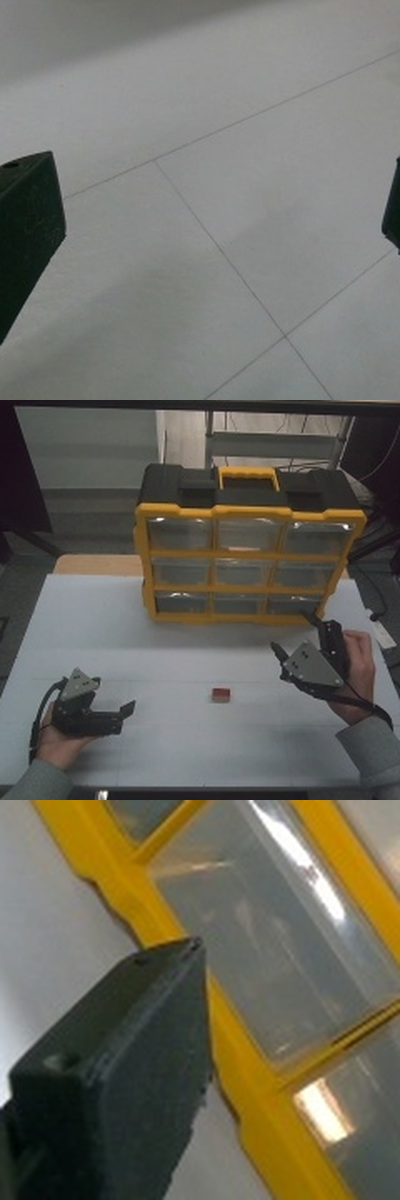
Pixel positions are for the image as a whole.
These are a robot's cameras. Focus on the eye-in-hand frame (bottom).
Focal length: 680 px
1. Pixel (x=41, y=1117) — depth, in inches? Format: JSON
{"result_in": 3}
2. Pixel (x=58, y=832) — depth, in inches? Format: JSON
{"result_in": 13}
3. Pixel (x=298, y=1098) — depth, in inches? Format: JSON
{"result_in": 12}
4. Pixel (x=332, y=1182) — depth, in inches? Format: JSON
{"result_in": 11}
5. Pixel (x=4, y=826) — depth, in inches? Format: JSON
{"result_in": 13}
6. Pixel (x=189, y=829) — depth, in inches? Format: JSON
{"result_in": 12}
